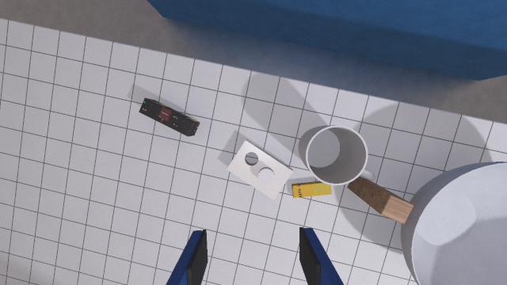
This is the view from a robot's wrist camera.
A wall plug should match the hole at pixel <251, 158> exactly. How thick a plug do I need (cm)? ~2.2cm
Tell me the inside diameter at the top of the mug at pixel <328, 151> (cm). ~6.9cm
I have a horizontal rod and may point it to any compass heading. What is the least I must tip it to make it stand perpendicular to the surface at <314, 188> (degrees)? ~90°
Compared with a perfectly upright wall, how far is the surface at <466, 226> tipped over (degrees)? ~90°
